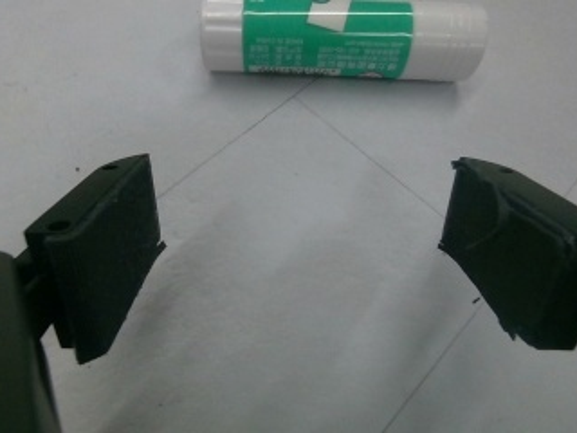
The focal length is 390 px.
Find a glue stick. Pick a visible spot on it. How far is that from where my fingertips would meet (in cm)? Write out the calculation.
Where the fingertips would meet: pixel (293, 199), depth ≈ 10.8 cm
Glue stick: pixel (395, 40), depth ≈ 12.8 cm
Forward = object depth - fingertip depth = 12.8 - 10.8 = 2.0 cm
Right of the fingertips ≈ 3.5 cm
Down from the fingertips ≈ -5.3 cm
Total distance = sqrt(forward^2 + right^2 + down^2) = sqrt(2.0^2 + 3.5^2 + (-5.3)^2) = 6.7 cm
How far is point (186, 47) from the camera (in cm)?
15.3
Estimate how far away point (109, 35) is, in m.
0.155
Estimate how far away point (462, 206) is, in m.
0.095
